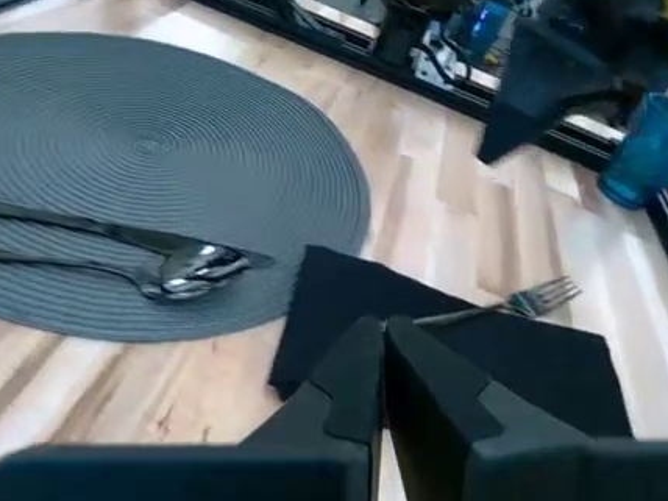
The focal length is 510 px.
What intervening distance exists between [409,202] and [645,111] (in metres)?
0.323

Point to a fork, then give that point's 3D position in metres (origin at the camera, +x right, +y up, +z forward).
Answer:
[542, 298], at (0.174, -0.041, 0.426)

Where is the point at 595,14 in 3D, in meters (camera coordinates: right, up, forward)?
(0.128, 0.115, 0.251)

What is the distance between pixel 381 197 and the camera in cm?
45.8

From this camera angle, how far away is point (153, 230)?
1.119 ft

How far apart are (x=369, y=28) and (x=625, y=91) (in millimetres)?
482

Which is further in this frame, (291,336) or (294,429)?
(291,336)

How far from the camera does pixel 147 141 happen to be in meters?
0.409

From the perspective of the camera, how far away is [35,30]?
0.484 meters

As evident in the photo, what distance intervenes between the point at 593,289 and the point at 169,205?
1.225 feet

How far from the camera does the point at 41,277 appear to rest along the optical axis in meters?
0.288

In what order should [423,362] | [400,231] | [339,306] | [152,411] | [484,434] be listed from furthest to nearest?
[400,231] → [339,306] → [152,411] → [423,362] → [484,434]

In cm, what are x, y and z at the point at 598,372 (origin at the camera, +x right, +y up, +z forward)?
(19.2, -8.9, 36.8)

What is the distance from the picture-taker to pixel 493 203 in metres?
0.514

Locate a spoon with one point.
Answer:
(172, 277)

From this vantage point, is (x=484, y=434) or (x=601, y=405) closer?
(x=484, y=434)

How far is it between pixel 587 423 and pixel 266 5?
23.88 inches

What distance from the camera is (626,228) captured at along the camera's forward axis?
0.572 metres

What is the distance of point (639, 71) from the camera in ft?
0.897
